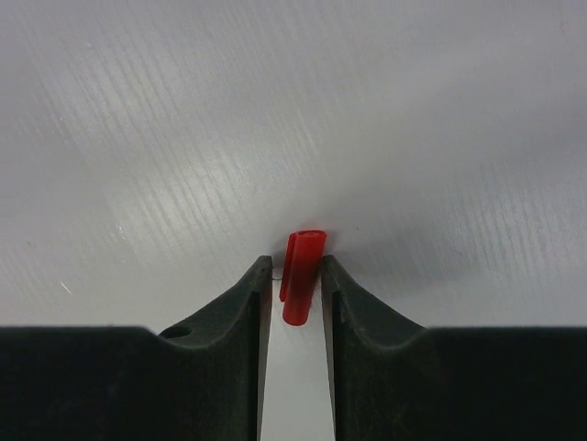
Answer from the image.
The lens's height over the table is 13.9cm.
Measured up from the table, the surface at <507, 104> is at 0.0cm.
